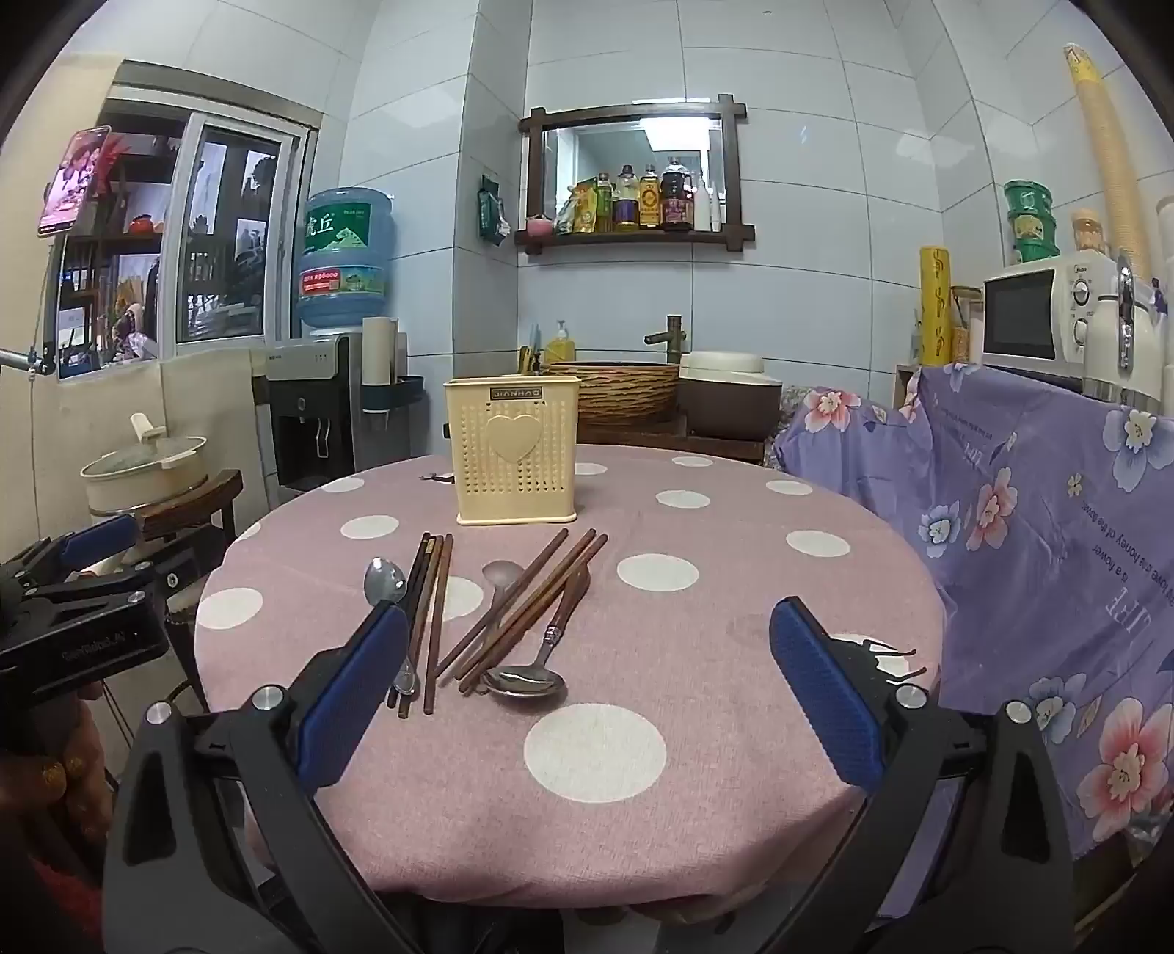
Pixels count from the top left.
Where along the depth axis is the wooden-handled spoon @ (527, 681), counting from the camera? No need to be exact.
Roughly 23 centimeters.
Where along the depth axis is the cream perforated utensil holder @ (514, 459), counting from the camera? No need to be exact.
Roughly 47 centimeters.
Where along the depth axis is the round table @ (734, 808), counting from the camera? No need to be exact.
Roughly 15 centimeters.
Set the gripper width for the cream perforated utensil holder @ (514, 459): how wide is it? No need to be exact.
Roughly 13 centimeters.
